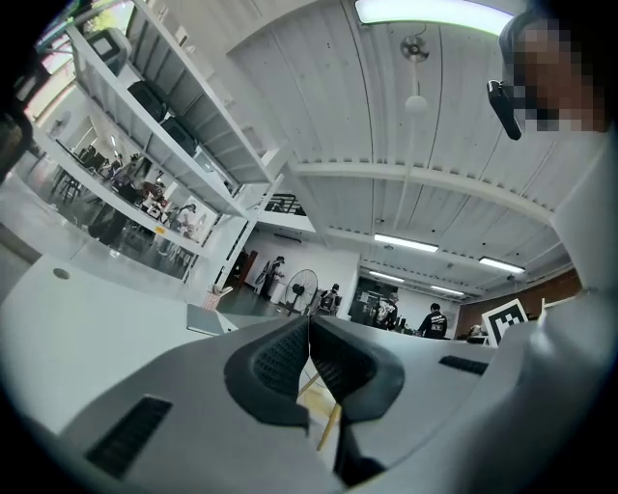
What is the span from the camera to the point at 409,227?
8.876 ft

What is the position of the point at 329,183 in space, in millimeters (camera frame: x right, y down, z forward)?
(403, -1178, 2636)

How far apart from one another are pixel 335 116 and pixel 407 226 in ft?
8.054

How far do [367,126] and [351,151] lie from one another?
17.70 inches

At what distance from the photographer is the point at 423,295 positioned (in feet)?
15.818

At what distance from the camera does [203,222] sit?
3903 millimetres

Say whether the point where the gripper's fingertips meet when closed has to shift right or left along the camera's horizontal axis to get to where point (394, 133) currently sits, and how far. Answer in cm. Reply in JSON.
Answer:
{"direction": "right", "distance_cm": 100.3}

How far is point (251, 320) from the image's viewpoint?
2.434 m

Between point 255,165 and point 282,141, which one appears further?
point 282,141

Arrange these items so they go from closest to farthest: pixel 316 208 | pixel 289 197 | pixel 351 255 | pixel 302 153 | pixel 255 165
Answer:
pixel 255 165, pixel 302 153, pixel 316 208, pixel 351 255, pixel 289 197

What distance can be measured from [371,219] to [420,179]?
1628mm

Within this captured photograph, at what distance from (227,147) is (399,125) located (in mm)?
1871

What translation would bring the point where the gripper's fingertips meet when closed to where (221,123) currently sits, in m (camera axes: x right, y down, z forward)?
(-0.688, -1.011, 0.739)

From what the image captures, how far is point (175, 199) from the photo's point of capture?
11.685ft

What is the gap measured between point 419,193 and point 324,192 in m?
1.744

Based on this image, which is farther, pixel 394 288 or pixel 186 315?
pixel 394 288

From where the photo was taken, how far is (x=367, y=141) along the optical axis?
5.277 ft

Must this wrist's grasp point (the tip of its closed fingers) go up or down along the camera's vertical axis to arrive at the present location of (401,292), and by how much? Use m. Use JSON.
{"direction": "down", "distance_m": 1.837}

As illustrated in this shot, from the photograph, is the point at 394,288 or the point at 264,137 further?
the point at 394,288

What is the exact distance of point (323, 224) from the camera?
13.258ft

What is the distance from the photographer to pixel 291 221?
481.8 cm

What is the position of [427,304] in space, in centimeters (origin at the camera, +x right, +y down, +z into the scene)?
(470.4, 233.0, 464.1)

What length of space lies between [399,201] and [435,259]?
7.994 ft

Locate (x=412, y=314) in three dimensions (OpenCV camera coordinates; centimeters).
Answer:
(405.3, 266.3, 468.9)

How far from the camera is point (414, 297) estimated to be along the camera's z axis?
16.105 ft

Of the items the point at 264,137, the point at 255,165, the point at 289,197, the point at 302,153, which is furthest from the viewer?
the point at 289,197

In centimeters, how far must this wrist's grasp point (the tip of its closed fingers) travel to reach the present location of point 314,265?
502.2
